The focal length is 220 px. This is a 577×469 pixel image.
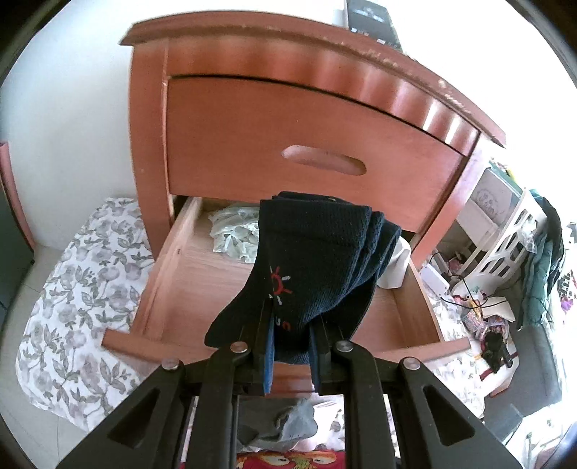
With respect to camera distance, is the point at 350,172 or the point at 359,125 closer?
the point at 359,125

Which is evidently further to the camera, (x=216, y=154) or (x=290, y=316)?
(x=216, y=154)

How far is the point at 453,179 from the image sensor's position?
0.261 meters

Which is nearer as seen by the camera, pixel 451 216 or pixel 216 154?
pixel 216 154

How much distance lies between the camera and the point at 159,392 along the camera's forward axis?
54 millimetres

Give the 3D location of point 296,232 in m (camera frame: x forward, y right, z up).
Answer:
(0.097, 0.004, 0.007)

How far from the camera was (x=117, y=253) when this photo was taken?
491 millimetres

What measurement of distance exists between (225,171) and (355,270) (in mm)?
226

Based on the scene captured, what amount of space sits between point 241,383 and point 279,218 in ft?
0.234

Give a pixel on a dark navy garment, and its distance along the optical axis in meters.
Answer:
(317, 260), 0.094 meters

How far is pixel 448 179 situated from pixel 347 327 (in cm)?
30.6

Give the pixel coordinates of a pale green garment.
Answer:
(234, 231)

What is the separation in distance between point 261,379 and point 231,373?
1.1 cm

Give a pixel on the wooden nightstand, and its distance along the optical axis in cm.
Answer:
(252, 119), 21.6 cm

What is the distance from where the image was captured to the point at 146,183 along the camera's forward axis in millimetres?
255

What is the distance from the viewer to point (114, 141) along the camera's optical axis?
0.514 m

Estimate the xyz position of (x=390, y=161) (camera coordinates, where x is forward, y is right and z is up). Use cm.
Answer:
(25.3, 13.6, 11.3)

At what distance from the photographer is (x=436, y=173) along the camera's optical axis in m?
0.258

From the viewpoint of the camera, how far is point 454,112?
0.586 feet

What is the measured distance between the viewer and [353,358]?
0.070 meters
